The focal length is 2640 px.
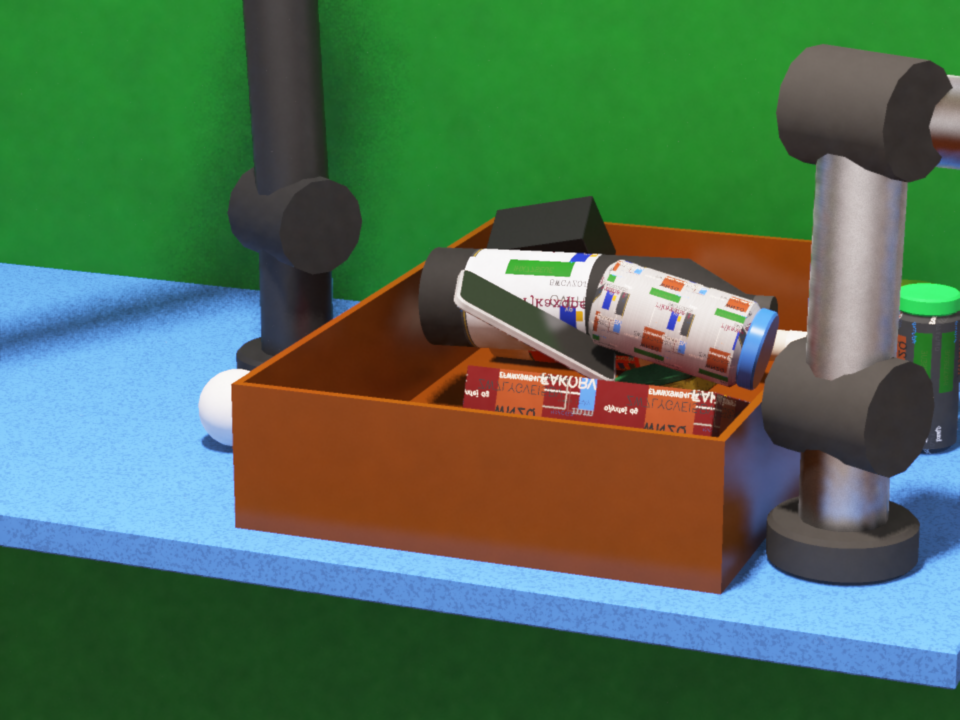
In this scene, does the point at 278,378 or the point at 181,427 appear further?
the point at 181,427

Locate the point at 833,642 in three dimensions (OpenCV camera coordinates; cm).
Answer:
(25.3, 20.2, 189.2)

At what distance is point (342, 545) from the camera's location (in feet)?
6.764

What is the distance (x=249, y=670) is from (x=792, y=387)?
110.8 cm

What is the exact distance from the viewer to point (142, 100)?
277.1cm

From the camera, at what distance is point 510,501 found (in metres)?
2.004

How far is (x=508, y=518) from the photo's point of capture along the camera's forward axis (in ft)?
6.590

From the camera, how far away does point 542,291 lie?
229.3cm

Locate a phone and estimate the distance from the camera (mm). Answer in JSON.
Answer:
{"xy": [533, 327], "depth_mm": 2199}

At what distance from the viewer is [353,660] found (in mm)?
2863

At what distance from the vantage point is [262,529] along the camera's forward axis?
209.1 cm

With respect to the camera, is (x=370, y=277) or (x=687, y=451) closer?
(x=687, y=451)

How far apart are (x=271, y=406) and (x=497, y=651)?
0.805m

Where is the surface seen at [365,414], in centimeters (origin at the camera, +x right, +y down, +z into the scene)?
(-8.8, 4.2, 202.9)

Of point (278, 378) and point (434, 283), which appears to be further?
point (434, 283)

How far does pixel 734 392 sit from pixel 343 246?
38.2 centimetres

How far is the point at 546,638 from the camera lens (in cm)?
276.7

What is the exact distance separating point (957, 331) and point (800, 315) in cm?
28.7
